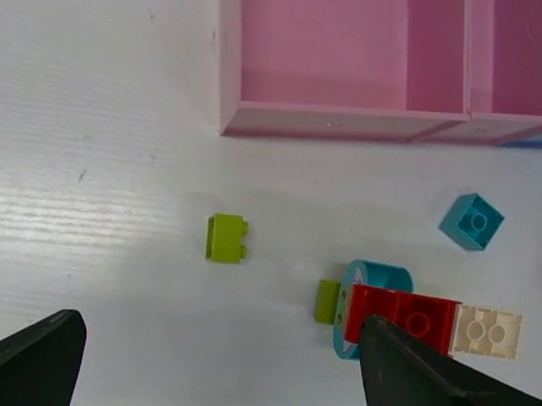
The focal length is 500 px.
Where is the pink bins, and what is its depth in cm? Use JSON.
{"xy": [325, 35], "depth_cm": 36.6}
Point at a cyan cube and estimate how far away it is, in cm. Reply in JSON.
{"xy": [471, 222], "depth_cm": 37.3}
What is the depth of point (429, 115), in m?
0.31
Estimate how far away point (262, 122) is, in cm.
32.4
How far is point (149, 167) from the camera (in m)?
0.35
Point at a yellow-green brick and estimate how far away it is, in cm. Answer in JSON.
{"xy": [225, 237], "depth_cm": 32.9}
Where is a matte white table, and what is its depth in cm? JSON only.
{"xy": [19, 149], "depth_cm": 33.2}
